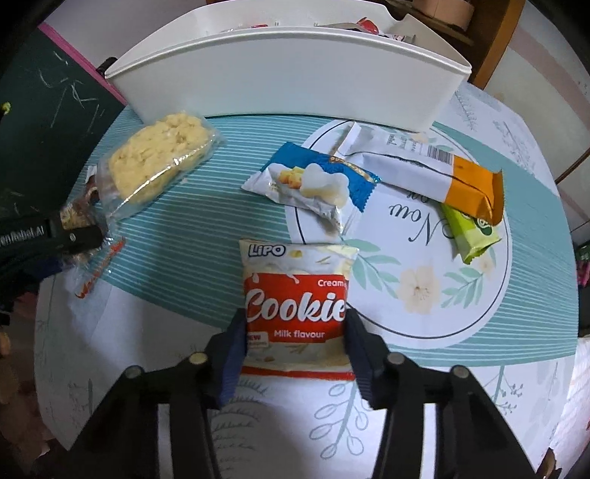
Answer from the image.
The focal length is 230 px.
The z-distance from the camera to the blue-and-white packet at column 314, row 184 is 12.7 centimetres.
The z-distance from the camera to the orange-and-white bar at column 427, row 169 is 12.6 centimetres.
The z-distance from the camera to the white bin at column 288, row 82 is 14.6 centimetres.
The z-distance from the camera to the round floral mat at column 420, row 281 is 12.9 centimetres.
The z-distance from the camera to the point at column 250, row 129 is 17.7 centimetres.
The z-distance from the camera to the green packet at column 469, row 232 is 12.4 centimetres.
